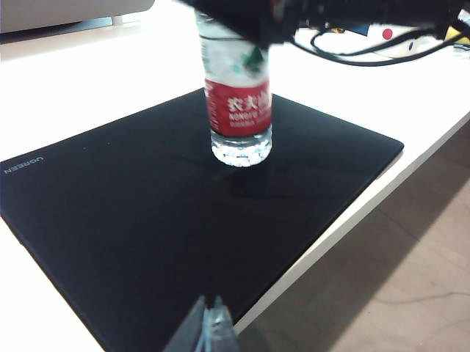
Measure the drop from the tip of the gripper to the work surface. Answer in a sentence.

I'd estimate 118 mm.

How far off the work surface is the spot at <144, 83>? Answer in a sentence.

It's 0 mm up.

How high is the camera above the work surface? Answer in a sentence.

It's 207 mm up.

